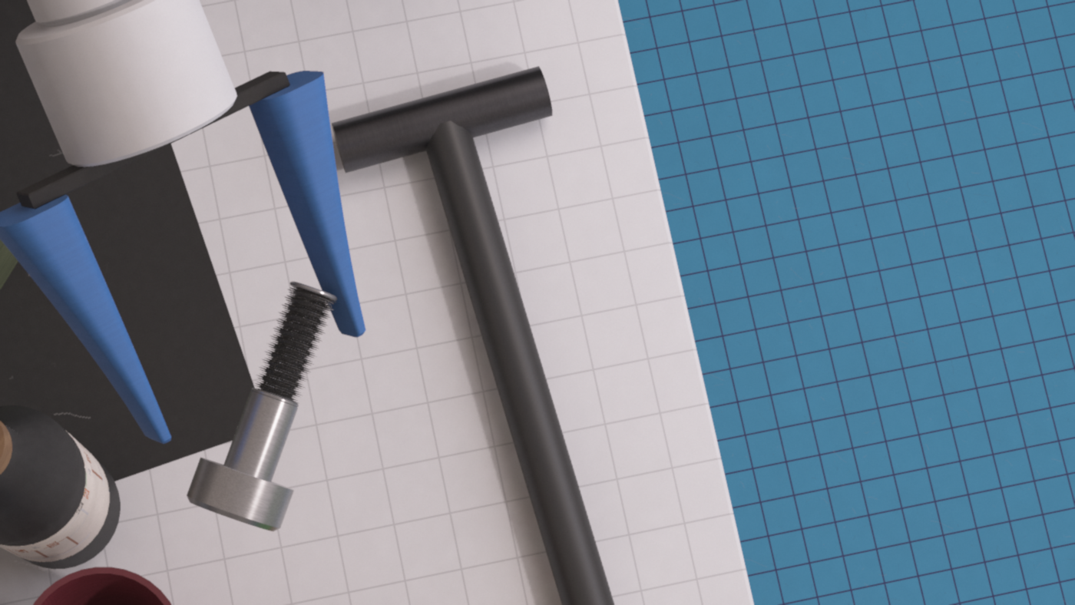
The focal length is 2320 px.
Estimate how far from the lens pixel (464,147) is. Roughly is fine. about 117 centimeters
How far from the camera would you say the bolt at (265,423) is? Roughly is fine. about 88 centimeters
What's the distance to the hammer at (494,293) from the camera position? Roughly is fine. about 116 centimeters
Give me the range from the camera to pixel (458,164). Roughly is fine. about 117 centimeters
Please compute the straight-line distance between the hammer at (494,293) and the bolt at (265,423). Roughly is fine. about 29 centimeters
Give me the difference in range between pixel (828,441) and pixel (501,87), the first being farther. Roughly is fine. about 87 centimeters
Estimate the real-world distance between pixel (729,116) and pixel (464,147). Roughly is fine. about 96 centimeters
